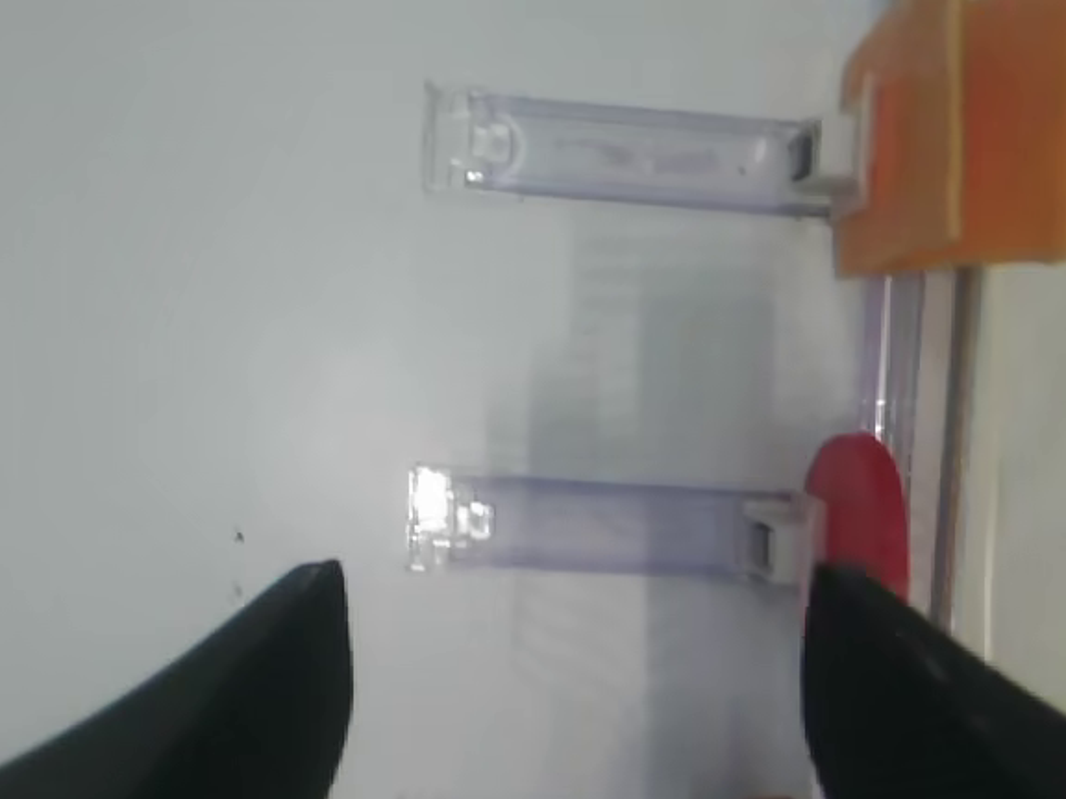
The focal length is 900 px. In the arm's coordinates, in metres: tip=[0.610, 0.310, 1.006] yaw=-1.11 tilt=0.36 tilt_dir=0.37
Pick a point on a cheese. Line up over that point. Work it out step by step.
Cheese: at (968, 124)
Spot straight below the gripper: (550, 452)
Error right in the image ~ 0.116 m
Error up in the image ~ 0.098 m
Image right, in the arm's axes = (cos(yaw), sin(yaw)) = (cos(-1.11), sin(-1.11)) = (0.445, -0.896)
Image up, in the arm's axes = (-sin(yaw), cos(yaw)) = (0.896, 0.445)
Move = error right * image right + error up * image up = 0.116 * (0.445, -0.896) + 0.098 * (0.896, 0.445) = (0.139, -0.060) m
Target = tip + move = (0.610, 0.310) + (0.139, -0.060) = (0.749, 0.250) m
Length of the move = sqrt(0.139**2 + (-0.060)**2) = 0.151 m
Lined up before moving (within 0.02 m)? 0.151 >= 0.02, so no
